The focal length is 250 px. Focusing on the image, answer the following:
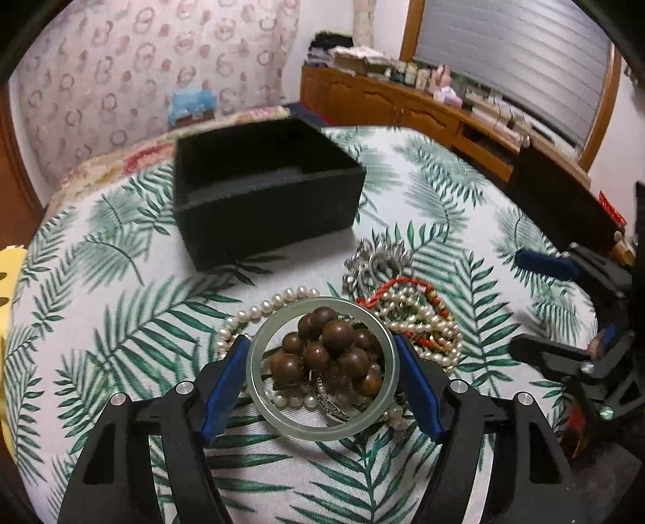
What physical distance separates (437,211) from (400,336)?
7.22 inches

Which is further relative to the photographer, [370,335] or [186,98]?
[186,98]

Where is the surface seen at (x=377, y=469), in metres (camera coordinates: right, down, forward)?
(0.029, 0.102, 0.098)

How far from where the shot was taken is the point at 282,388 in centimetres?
11.1

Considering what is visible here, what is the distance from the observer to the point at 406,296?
0.157m

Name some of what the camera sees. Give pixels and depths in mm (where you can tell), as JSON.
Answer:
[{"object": "wooden cabinet", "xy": [403, 105], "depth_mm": 1148}, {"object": "pale green jade bangle", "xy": [323, 433]}]

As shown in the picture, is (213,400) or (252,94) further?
(252,94)

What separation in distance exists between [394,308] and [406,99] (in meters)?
1.479

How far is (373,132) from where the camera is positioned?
35.2 centimetres

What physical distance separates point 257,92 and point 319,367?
220.9cm

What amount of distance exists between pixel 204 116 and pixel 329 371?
1.944 m

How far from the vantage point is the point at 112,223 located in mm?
182

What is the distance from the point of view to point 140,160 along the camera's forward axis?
792 mm

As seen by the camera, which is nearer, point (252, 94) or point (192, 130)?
point (192, 130)

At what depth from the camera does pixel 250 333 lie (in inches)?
5.50

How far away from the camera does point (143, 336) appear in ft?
0.414

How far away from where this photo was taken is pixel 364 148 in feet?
1.014

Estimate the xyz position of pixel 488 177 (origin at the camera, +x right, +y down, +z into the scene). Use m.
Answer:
(0.845, -0.493, 0.983)
